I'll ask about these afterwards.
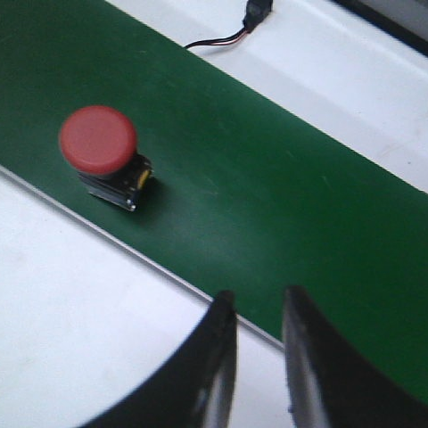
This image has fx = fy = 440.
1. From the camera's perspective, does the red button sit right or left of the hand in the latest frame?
left
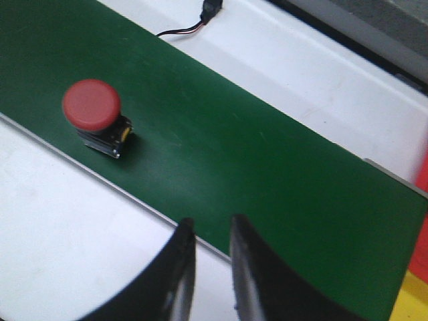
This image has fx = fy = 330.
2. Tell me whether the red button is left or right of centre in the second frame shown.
left
